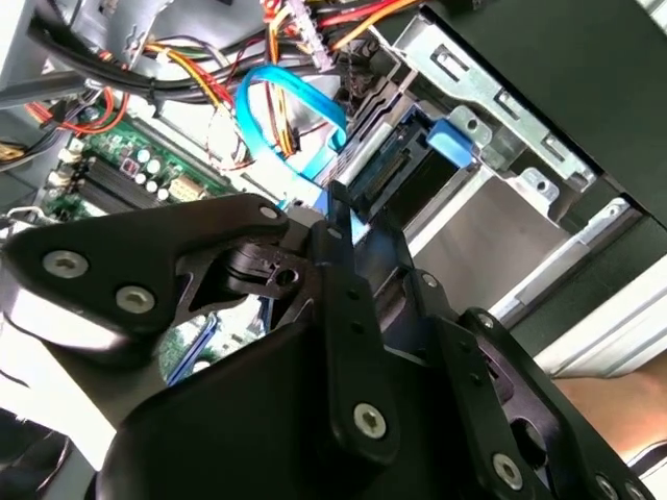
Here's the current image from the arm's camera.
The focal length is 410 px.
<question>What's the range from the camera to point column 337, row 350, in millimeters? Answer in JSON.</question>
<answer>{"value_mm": 75}</answer>
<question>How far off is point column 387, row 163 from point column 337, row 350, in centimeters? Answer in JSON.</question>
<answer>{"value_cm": 9.8}</answer>
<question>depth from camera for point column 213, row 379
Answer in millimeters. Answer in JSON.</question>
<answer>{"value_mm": 68}</answer>
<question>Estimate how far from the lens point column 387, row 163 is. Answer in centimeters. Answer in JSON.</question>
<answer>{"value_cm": 15.7}</answer>
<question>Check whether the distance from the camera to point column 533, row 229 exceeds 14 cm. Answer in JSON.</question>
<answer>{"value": true}</answer>
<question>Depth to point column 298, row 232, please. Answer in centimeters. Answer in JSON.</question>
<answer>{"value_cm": 12.2}</answer>
